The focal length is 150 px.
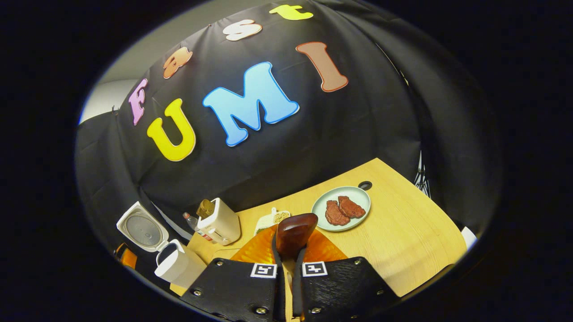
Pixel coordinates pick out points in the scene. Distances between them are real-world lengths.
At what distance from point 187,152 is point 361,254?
827mm

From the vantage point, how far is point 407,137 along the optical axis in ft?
1.730

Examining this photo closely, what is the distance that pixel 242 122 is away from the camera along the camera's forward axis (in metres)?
0.552

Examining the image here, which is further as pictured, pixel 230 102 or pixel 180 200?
pixel 180 200

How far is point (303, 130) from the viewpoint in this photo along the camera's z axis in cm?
56.4

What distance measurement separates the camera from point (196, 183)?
0.660 meters

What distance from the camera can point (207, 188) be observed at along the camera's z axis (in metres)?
0.672

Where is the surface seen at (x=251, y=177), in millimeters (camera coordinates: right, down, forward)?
(-164, 71, 645)

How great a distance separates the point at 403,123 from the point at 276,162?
0.659 meters

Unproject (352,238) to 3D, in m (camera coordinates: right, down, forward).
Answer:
(0.179, 0.235, 0.318)

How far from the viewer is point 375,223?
0.317 m

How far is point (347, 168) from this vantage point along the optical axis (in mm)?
630

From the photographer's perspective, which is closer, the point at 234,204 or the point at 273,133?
the point at 273,133

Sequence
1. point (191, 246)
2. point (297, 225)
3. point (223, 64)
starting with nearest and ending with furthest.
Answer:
point (297, 225)
point (223, 64)
point (191, 246)

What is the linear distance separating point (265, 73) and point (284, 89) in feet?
0.382

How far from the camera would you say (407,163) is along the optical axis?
1.879 feet

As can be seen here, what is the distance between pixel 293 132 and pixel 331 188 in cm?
29.8

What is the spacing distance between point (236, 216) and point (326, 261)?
68.1 cm

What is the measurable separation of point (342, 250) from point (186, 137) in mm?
802

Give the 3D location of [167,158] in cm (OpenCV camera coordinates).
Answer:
(-66.5, -3.6, 59.2)

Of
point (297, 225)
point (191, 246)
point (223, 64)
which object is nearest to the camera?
point (297, 225)

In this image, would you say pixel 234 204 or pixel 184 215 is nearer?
pixel 184 215

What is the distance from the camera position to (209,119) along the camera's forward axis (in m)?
0.543
